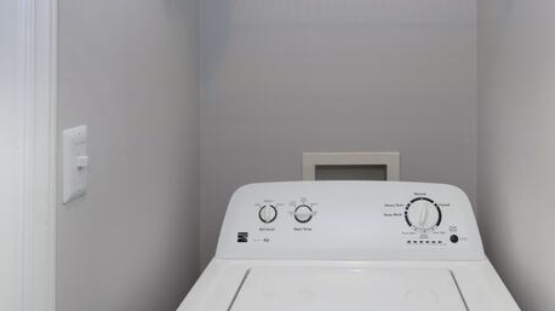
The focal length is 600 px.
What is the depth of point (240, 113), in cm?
168.4
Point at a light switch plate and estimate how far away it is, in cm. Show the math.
Pixel: (74, 162)
Endpoints: (73, 200), (76, 127)
Size in pixels = √((76 - 73)² + (200 - 127)²) = 73 px
Physical size ≈ 11.8 cm
Distance = focal length × physical size / size in pixels = 600 × 11.8 / 73 = 97.0 cm
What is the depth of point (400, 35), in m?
1.678
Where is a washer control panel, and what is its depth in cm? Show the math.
Pixel: (350, 223)
Endpoints: (224, 220), (476, 225)
Size in pixels = √((476 - 224)² + (225 - 220)²) = 252 px
Physical size ≈ 56.3 cm
Distance = focal length × physical size / size in pixels = 600 × 56.3 / 252 = 134.0 cm
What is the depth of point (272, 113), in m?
1.681
